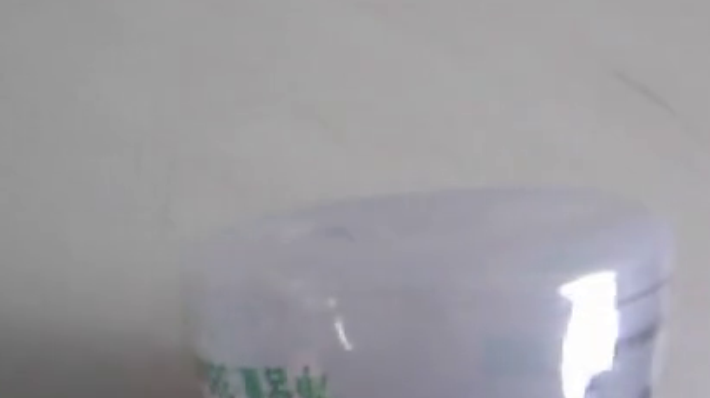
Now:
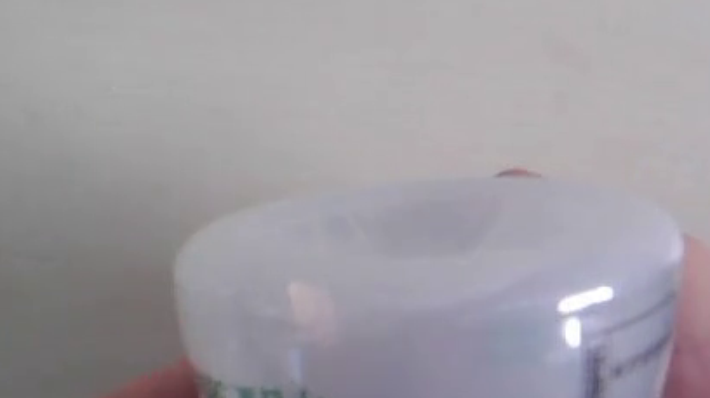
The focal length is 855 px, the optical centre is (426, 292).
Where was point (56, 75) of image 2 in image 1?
[206, 220]
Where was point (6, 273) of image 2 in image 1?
[116, 350]
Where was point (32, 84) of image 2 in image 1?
[188, 221]
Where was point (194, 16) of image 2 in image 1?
[311, 208]
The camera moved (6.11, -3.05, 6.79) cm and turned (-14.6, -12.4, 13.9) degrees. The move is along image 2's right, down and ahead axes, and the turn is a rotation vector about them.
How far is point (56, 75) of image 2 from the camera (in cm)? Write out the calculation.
Same point in image 1: (206, 220)
Lens distortion: small
Corrected for the turn = (206, 220) rotated by (14.6, 12.4, -13.9) degrees = (351, 33)
Disparity in x = 351 - 56 = 295 px
Pixels from centre = 351 - 426 = -75 px
Depth = (focal length * move right - pixels from centre * move ahead) / disparity = (855 * 6.11 - (-75) * 6.79) / 295 = (5224.05 - (-509.25)) / 295 = 5733.3 / 295 = 19.4 cm
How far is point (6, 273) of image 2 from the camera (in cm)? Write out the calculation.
Same point in image 1: (116, 350)
Lens distortion: small
Corrected for the turn = (116, 350) rotated by (14.6, 12.4, -13.9) degrees = (307, 182)
Disparity in x = 307 - 6 = 301 px
Pixels from centre = 307 - 426 = -119 px
Depth = (focal length * move right - pixels from centre * move ahead) / disparity = (855 * 6.11 - (-119) * 6.79) / 301 = (5224.05 - (-808.01)) / 301 = 6032.06 / 301 = 20.0 cm
